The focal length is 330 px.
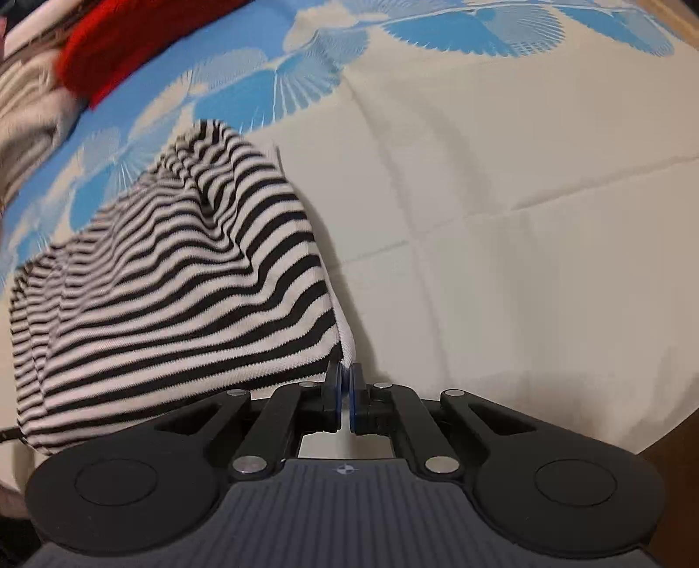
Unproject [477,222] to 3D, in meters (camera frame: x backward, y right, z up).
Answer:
(-0.203, 0.087, 0.048)

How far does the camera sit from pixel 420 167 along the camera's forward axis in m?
0.23

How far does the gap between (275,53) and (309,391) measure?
476mm

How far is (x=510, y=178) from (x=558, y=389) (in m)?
0.15

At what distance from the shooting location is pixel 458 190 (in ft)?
0.70

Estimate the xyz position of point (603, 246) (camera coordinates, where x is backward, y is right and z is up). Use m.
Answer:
(-0.173, 0.177, 0.033)

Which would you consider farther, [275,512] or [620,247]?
[620,247]

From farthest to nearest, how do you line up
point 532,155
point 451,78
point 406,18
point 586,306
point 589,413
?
point 406,18
point 451,78
point 532,155
point 586,306
point 589,413

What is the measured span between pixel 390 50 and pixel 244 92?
191 millimetres

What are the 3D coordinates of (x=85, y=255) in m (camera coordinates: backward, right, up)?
(-0.251, -0.262, 0.039)

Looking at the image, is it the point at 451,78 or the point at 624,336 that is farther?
the point at 451,78

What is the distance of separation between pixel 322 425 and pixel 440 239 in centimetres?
15.3

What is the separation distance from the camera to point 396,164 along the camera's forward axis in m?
0.24

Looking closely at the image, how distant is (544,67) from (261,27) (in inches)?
19.19

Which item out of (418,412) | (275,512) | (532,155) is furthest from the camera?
(532,155)

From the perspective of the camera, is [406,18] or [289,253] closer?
[289,253]

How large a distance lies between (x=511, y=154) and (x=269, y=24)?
0.52 metres

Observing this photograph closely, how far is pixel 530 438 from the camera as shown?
6.0 cm

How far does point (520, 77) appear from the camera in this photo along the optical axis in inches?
9.45

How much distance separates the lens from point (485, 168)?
8.47 inches

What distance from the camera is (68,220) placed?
399 millimetres

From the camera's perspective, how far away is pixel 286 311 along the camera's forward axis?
18.4cm

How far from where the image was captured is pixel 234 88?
1.204 ft
